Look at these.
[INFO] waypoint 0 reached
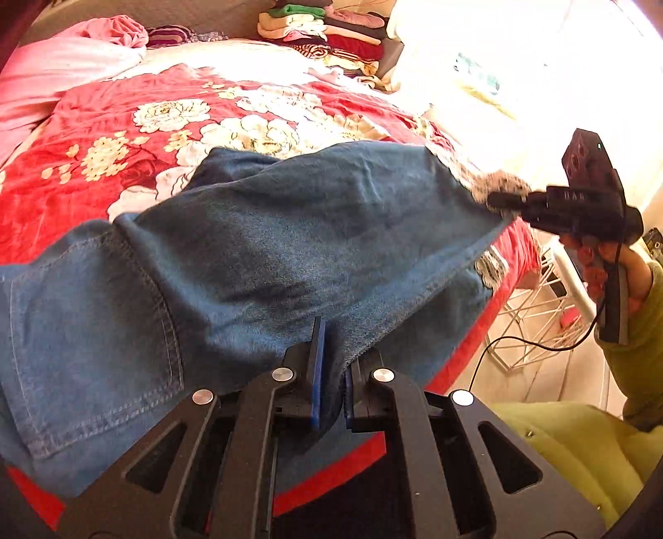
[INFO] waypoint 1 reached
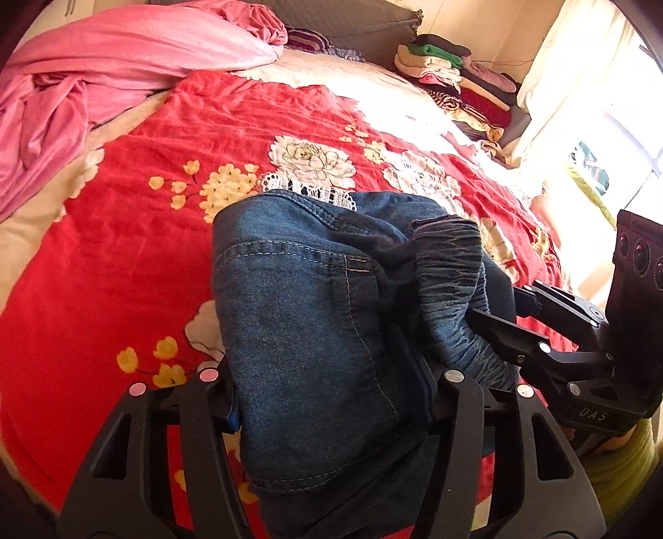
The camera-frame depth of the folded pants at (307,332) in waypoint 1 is 90mm.
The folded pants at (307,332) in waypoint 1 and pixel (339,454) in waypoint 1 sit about 47mm from each other.
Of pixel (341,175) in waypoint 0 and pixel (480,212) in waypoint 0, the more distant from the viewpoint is pixel (480,212) in waypoint 0.
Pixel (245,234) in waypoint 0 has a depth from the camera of 121mm.
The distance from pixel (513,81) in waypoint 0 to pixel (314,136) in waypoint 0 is 2101mm.
